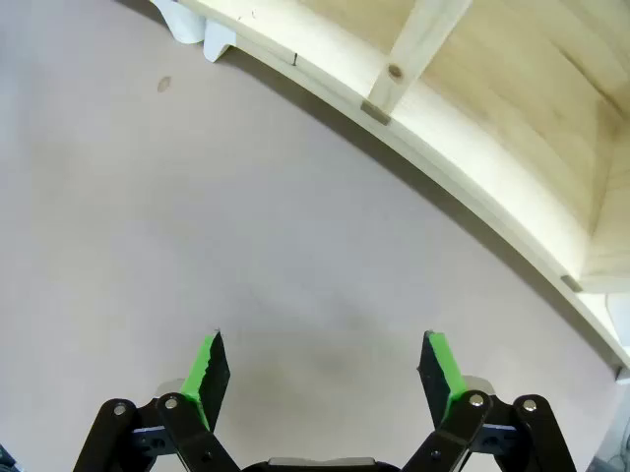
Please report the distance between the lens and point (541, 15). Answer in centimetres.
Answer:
21.3 cm
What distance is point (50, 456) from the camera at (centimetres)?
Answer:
20.1 cm
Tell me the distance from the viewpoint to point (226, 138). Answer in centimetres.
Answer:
26.3 cm
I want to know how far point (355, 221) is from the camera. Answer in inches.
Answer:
10.5 in
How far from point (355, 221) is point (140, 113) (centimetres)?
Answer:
19.7 cm
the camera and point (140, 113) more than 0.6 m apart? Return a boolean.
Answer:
False
